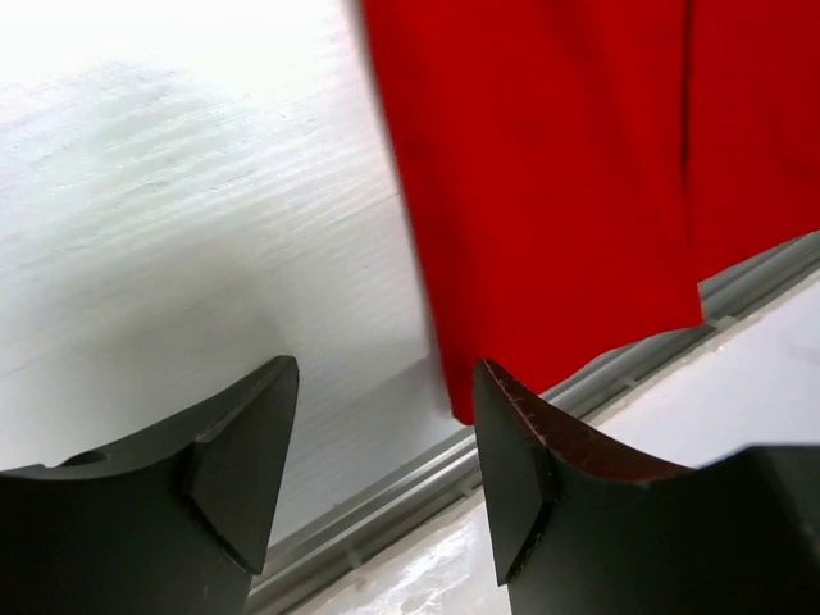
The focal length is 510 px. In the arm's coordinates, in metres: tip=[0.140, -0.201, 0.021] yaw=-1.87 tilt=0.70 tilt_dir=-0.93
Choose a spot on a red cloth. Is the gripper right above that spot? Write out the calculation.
Red cloth: at (540, 131)
Spot straight below the gripper: (367, 354)
Error right in the picture ~ 0.059 m
Error up in the picture ~ 0.066 m
Picture right, in the arm's axes = (cos(yaw), sin(yaw)) = (cos(-1.87), sin(-1.87)) = (-0.295, -0.956)
Picture up, in the arm's axes = (-sin(yaw), cos(yaw)) = (0.956, -0.295)
Move = error right * picture right + error up * picture up = 0.059 * (-0.295, -0.956) + 0.066 * (0.956, -0.295) = (0.046, -0.076) m
Target = tip + move = (0.140, -0.201) + (0.046, -0.076) = (0.186, -0.277) m
Distance to move = sqrt(0.046**2 + (-0.076)**2) = 0.089 m
Lined up (within 0.02 m)? 0.089 >= 0.02, so no
